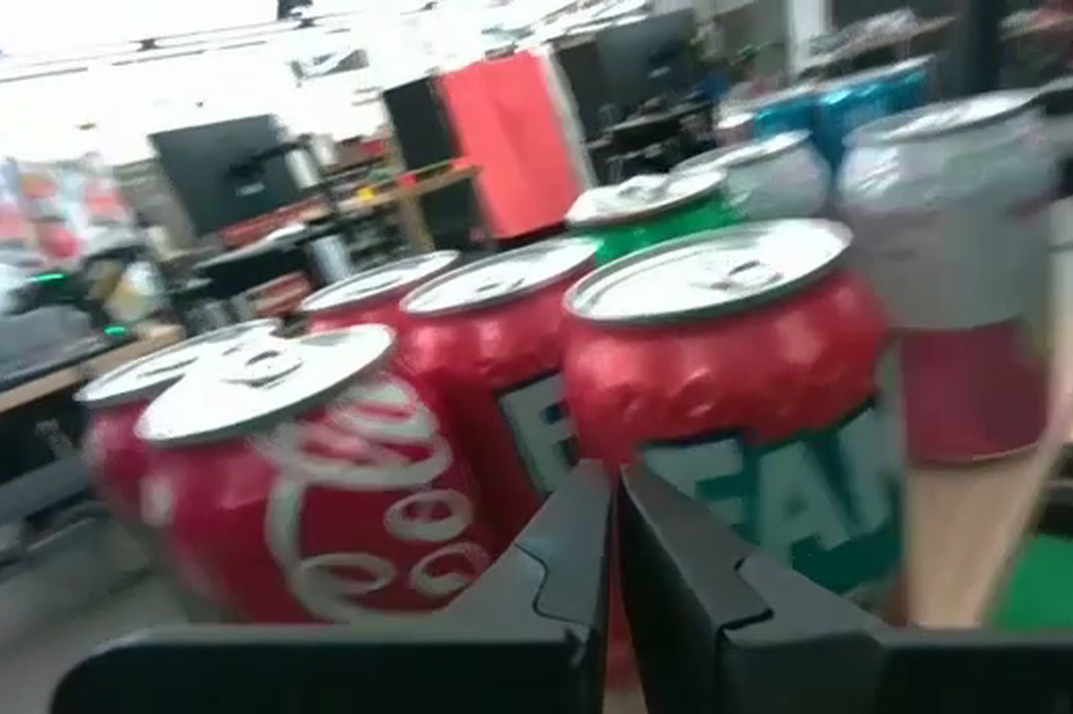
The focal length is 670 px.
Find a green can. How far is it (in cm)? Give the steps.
Pixel: (658, 207)
Edge pixels: (577, 232), (726, 187)
Size in the image = √((726 - 577)² + (232 - 187)²) = 156 px
True size ≈ 5.2 cm
Distance = focal length × true size / size in the image = 670 × 5.2 / 156 = 22.3 cm
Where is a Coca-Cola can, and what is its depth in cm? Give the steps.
Pixel: (312, 494)
Edge pixels: (179, 558), (445, 425)
Size in the image = √((445 - 179)² + (558 - 425)²) = 297 px
True size ≈ 5.6 cm
Distance = focal length × true size / size in the image = 670 × 5.6 / 297 = 12.6 cm
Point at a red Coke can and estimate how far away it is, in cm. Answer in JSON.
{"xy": [117, 397], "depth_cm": 16.9}
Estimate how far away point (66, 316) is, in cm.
227.1
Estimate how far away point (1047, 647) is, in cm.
3.4
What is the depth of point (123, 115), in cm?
393.7
